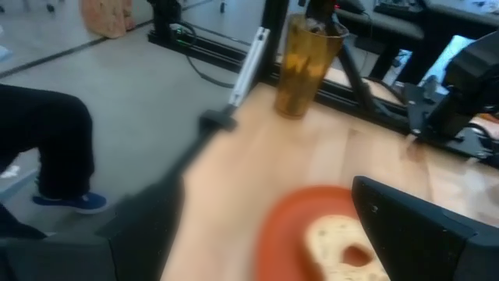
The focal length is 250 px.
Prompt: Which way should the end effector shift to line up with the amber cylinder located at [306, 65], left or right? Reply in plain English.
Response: Should be right.

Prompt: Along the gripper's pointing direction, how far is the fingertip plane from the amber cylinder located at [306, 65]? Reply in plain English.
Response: Around 31.2 cm to go.

